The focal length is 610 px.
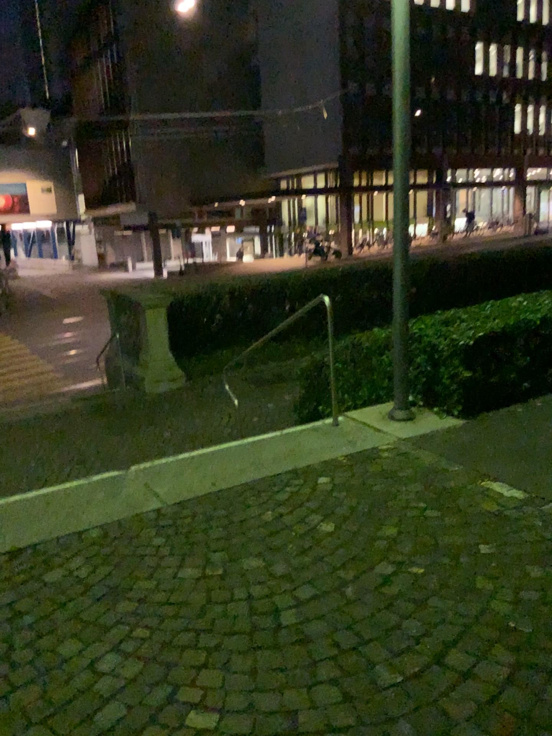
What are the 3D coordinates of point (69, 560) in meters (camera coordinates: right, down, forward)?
(-0.94, 0.92, 2.81)

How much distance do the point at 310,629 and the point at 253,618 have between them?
23 cm

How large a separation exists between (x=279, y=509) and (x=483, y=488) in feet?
3.61

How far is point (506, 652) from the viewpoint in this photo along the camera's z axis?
205cm

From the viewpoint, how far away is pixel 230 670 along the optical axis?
205cm

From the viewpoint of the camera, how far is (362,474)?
3.60 metres

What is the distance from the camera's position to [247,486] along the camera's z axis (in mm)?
3557

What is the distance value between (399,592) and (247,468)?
1.55m

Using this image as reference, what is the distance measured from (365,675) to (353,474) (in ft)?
5.47

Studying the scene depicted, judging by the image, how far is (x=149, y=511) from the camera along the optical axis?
3.29 meters

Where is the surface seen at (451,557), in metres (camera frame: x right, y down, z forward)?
(0.76, 0.85, 2.63)

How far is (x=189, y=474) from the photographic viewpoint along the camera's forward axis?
3.75 meters

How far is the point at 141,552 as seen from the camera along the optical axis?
9.34 feet

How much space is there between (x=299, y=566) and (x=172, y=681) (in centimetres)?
79

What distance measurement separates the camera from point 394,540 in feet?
9.23

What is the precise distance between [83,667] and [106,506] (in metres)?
1.31

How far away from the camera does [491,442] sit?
3.96 m

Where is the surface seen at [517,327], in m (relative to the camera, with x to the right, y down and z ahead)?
(1.93, -0.26, 4.88)
